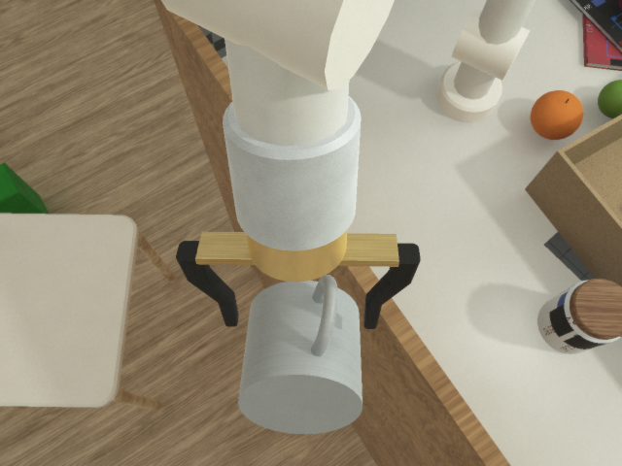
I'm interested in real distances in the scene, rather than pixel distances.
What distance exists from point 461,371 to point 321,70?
0.635 meters

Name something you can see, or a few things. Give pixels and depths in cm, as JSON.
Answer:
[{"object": "mug", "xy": [300, 362], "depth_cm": 38.9}]

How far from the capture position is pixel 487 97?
0.874m

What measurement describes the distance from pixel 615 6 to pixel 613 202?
1.173 ft

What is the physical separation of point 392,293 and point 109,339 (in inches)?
40.30

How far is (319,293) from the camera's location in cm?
42.2

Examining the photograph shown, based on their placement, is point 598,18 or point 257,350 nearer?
point 257,350

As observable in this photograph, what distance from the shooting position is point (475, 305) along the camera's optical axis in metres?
0.795

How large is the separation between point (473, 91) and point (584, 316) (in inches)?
14.50

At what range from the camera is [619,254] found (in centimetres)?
73.6

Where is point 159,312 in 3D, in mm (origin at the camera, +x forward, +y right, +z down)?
(1734, -462, 242)

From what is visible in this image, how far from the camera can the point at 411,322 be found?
0.786 metres

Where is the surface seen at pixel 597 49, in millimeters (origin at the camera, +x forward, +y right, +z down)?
(935, 471, -302)

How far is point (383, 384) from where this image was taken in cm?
80.5

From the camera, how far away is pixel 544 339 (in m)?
0.770

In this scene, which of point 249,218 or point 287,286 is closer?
point 249,218

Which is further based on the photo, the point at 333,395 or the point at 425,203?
the point at 425,203

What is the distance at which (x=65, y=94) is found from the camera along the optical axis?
2.005 meters
